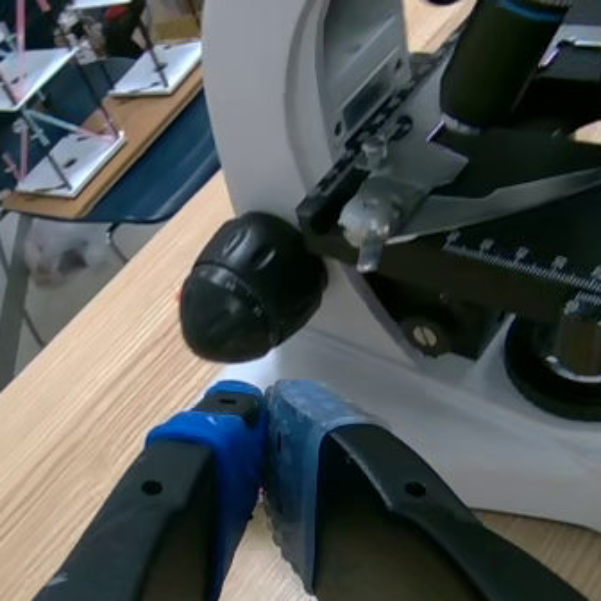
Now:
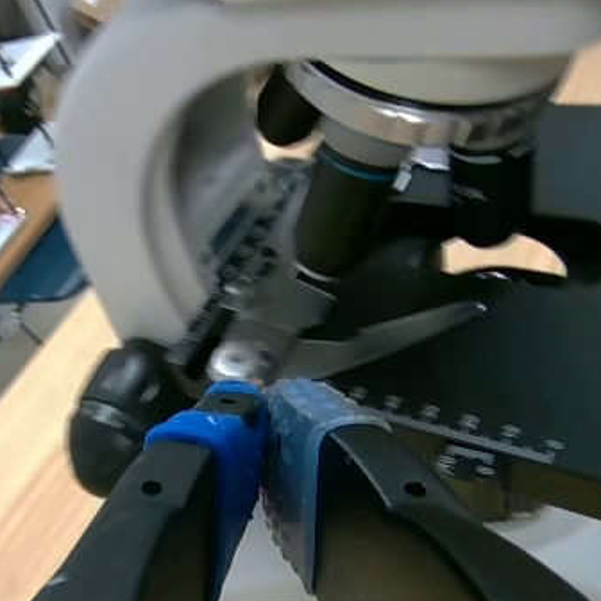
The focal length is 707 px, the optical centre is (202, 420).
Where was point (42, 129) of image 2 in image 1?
[151, 53]
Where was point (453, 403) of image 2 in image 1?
[585, 255]
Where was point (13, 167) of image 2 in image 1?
[117, 89]
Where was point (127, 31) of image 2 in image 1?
out of view
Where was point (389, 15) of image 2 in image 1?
out of view
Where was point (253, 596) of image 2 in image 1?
hidden
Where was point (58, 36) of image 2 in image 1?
out of view
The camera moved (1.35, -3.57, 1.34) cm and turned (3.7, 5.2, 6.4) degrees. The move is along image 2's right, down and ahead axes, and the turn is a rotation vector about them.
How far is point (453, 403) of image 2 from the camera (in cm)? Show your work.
Same point in image 1: (585, 255)
Lens distortion: small
With the camera's turn undone = (585, 255) rotated by (-3.7, -5.2, -6.4) degrees = (484, 273)
Shift in y = 273 - 403 = -130 px
Pixels from centre = 273 - 420 = -147 px
Depth = (focal length · move down - pixels from centre · move ahead) / shift = (707 · (-3.57) - (-147) · 1.34) / (-130) = (-2523.99 - (-196.98)) / (-130) = -2327.01 / (-130) = 17.9 cm
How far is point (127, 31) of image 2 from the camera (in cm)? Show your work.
Same point in image 1: out of view, so can't triangulate
Depth by eye ≈ 16.9 cm
